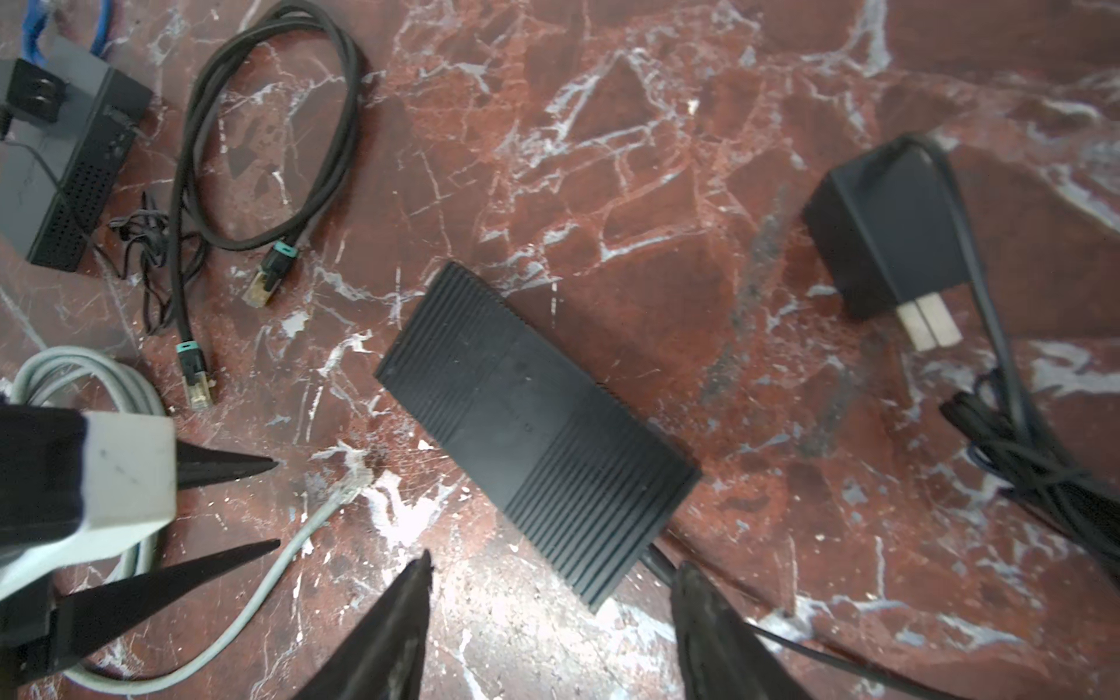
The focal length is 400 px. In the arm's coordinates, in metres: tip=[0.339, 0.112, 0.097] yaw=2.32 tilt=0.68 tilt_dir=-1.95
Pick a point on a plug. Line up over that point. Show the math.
Plug: at (277, 261)
Spot straight below the gripper: (594, 515)
Offset right in the picture ≈ -0.198 m
Offset up in the picture ≈ 0.126 m
Picture right, in the arm's axes = (cos(yaw), sin(yaw)) = (cos(2.32), sin(2.32)) = (-0.681, 0.732)
Picture up, in the arm's axes = (-sin(yaw), cos(yaw)) = (-0.732, -0.681)
Move = offset right × picture right + offset up × picture up = -0.198 × (-0.681, 0.732) + 0.126 × (-0.732, -0.681) = (0.043, -0.231) m
Goal = tip + move = (0.339, 0.112) + (0.043, -0.231) = (0.382, -0.119) m
Distance to move = √(0.043² + (-0.231)²) = 0.235 m
Lined up already (within 0.02 m)? 0.235 ≥ 0.02, so no
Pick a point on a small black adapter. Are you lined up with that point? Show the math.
Small black adapter: at (877, 212)
Spot straight below the gripper: (594, 515)
Offset right in the picture ≈ 0.098 m
Offset up in the picture ≈ 0.096 m
Picture right, in the arm's axes = (cos(yaw), sin(yaw)) = (cos(2.32), sin(2.32)) = (-0.681, 0.732)
Picture up, in the arm's axes = (-sin(yaw), cos(yaw)) = (-0.732, -0.681)
Move = offset right × picture right + offset up × picture up = 0.098 × (-0.681, 0.732) + 0.096 × (-0.732, -0.681) = (-0.137, 0.006) m
Goal = tip + move = (0.339, 0.112) + (-0.137, 0.006) = (0.202, 0.118) m
Distance to move = √((-0.137)² + 0.006²) = 0.137 m
Lined up (within 0.02 m)? 0.137 ≥ 0.02, so no
